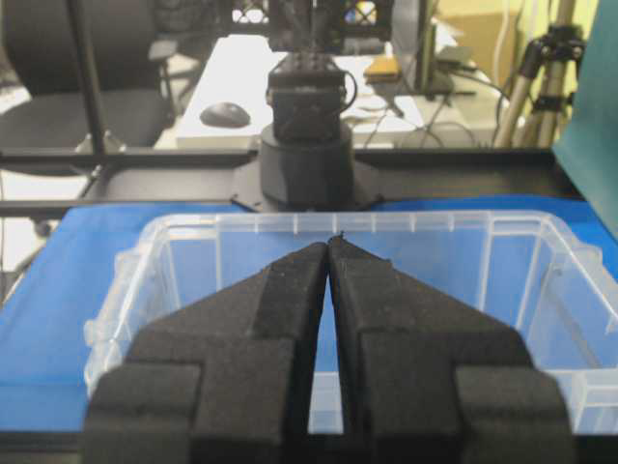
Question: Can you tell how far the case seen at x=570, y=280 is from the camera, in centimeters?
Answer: Roughly 41.9 cm from the viewpoint.

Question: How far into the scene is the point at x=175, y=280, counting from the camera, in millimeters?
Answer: Approximately 479 mm.

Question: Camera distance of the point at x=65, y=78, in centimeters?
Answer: 218.9 cm from the camera.

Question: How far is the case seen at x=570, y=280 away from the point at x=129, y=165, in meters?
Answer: Roughly 0.661 m in a straight line.

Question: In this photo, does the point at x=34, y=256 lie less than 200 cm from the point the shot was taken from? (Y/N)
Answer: Y

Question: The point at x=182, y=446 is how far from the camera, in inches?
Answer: Approximately 3.1 in.

